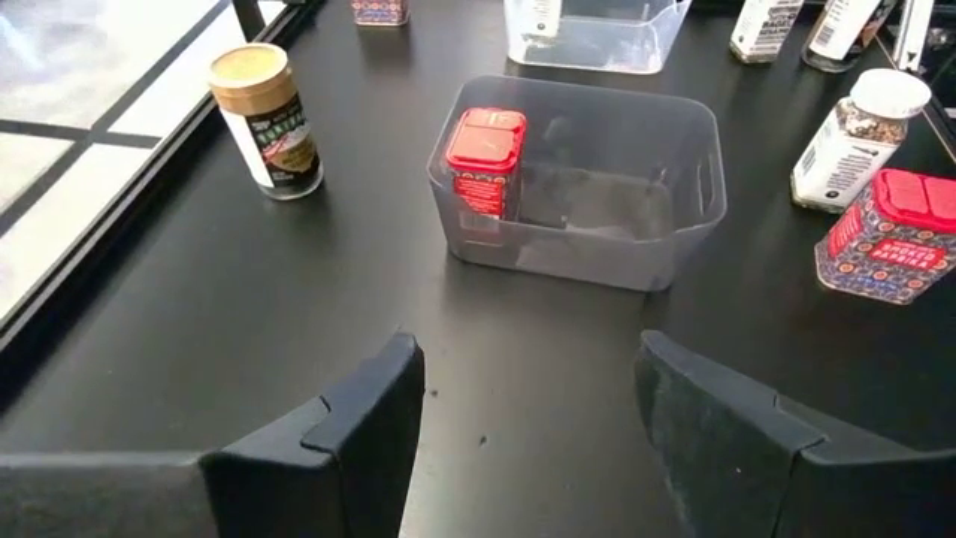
L/R offset to the red tin at pixel [484, 157] from the tips?
Answer:
0.4 inches to the left
How far is the red tin at pixel [484, 157] in front of your fingers, counting only the gripper's forward direction?
Answer:
9.3 inches
